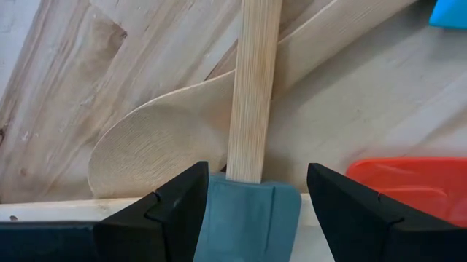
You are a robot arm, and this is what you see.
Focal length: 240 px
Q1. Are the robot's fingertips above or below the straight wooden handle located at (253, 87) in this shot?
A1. below

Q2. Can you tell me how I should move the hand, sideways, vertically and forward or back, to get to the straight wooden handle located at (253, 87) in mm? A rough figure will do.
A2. 2 left / 38 up / 9 forward

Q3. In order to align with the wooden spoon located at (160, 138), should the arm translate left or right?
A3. left

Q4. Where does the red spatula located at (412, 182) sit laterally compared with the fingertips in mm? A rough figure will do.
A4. 81 right

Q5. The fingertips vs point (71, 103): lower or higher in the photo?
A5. lower

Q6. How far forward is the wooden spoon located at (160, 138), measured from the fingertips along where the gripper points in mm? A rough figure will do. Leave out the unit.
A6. 31

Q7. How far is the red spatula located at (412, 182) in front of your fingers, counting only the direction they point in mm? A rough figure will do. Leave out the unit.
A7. 8

